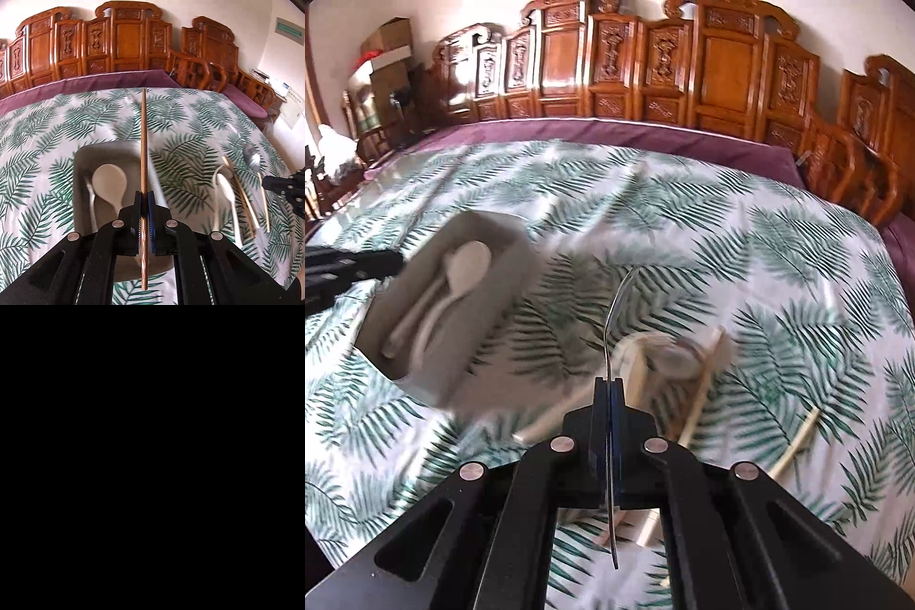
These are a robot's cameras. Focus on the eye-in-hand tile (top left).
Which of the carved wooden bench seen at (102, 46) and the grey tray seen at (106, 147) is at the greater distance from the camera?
It would be the carved wooden bench.

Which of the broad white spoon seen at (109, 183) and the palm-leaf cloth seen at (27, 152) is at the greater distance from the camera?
It would be the palm-leaf cloth.

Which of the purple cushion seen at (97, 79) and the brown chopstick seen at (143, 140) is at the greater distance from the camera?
It would be the purple cushion.

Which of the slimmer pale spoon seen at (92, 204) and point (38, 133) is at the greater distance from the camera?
It would be point (38, 133).

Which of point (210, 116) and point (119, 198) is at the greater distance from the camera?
It would be point (210, 116).

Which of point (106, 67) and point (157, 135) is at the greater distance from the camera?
It would be point (106, 67).

